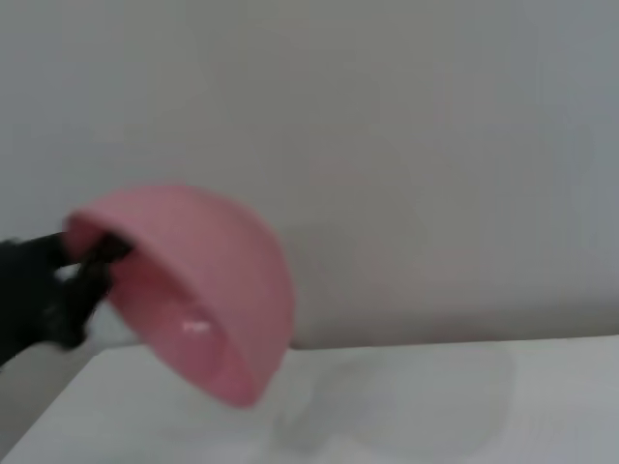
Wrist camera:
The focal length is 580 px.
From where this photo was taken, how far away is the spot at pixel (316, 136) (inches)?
18.3 in

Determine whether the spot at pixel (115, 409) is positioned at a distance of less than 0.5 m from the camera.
No

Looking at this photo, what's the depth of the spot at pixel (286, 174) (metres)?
0.496 m

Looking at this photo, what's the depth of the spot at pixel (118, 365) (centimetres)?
78.9 cm

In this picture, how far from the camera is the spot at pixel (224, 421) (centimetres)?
55.6 cm

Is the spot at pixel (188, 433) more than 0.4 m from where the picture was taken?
Yes

